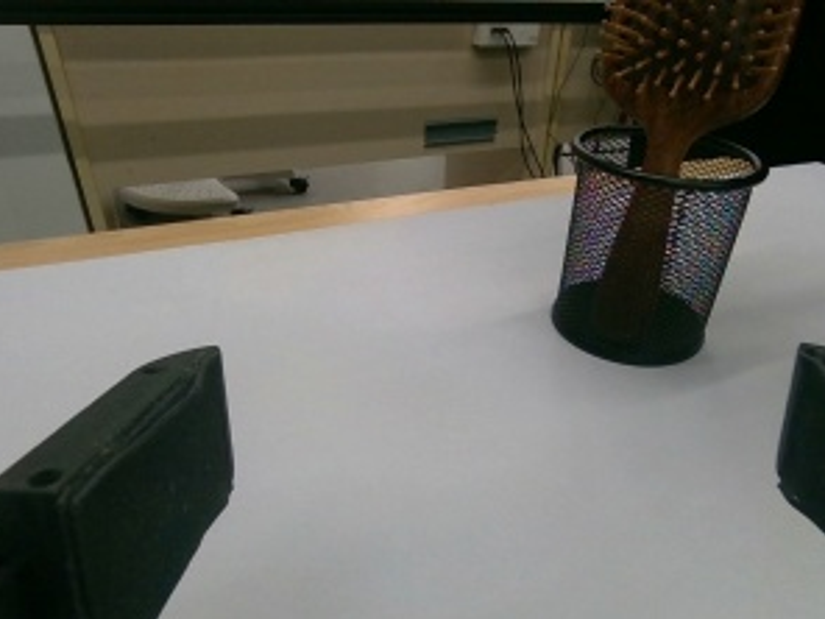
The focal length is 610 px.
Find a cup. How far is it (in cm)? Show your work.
Position in the image: (700, 196)
Edges: (570, 236), (727, 259)
Apparent span = √((727 − 570)² + (259 − 236)²) = 159 px
True span ≈ 7.4 cm
Distance = focal length × true span ÷ apparent span = 610 × 7.4 ÷ 159 = 28.4 cm
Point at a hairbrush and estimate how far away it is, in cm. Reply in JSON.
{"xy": [695, 51], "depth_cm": 26.6}
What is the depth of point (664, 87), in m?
0.277
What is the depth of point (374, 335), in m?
0.320
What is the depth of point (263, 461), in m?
0.239
